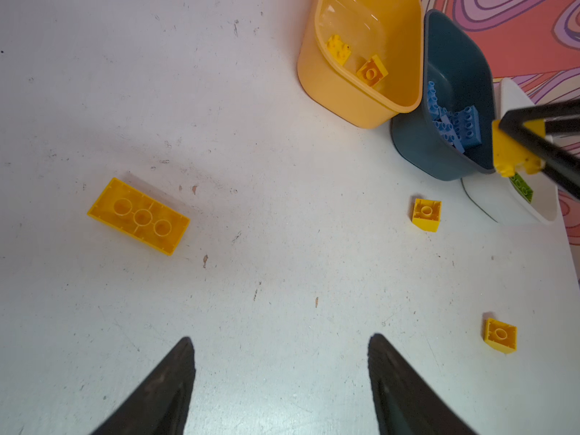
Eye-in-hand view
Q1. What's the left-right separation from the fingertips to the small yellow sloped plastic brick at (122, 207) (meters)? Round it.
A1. left 0.12

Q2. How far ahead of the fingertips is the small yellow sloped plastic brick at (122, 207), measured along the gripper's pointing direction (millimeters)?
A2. 108

